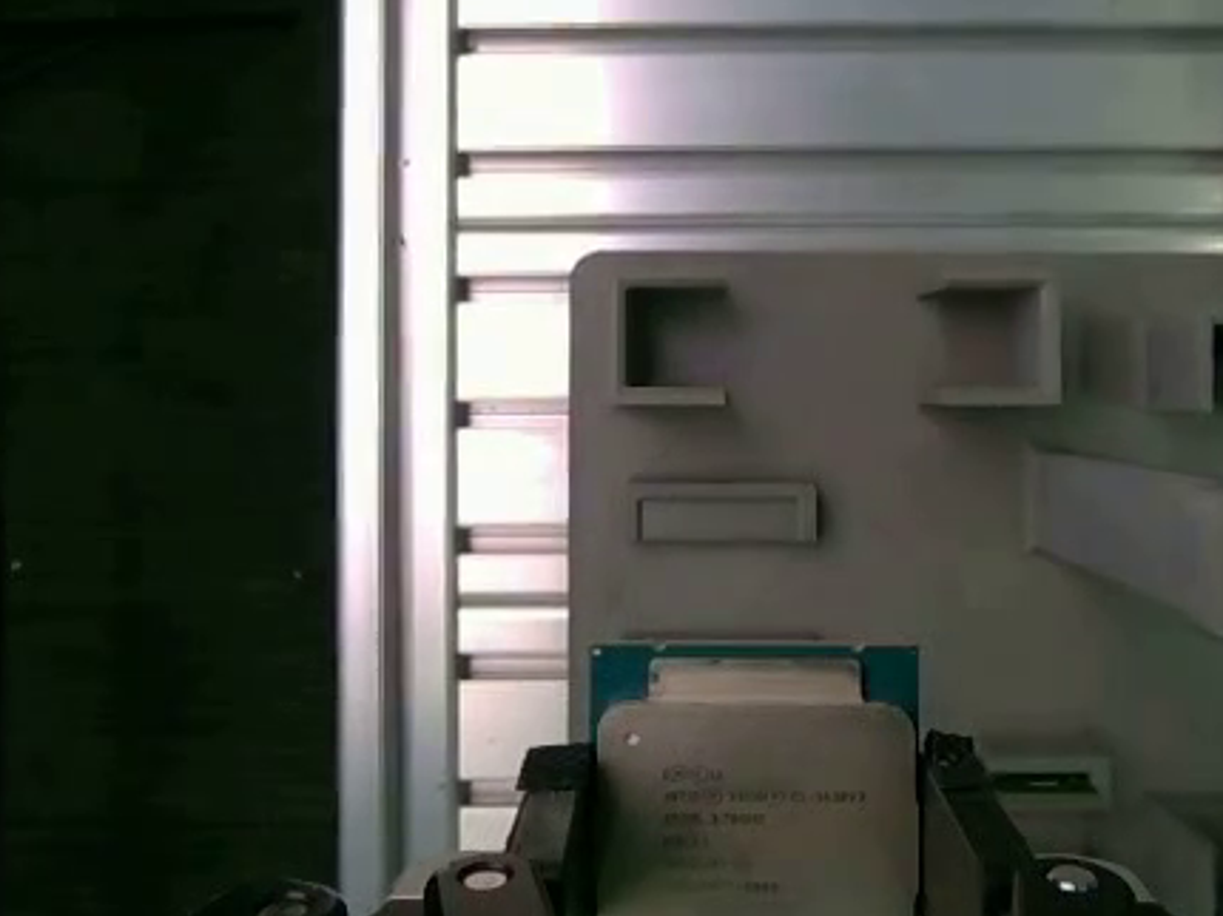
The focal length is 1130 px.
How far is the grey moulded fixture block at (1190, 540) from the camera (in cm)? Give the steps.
True size ≈ 2.7 cm
Endpoints: (1180, 612), (1199, 479)
Size in pixels = √((1199 - 1180)² + (612 - 479)²) = 134 px
Distance = focal length · true size / size in pixels = 1130 · 2.7 / 134 = 22.8 cm
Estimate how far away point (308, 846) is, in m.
1.16
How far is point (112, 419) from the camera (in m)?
1.18
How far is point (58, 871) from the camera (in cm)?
116.1
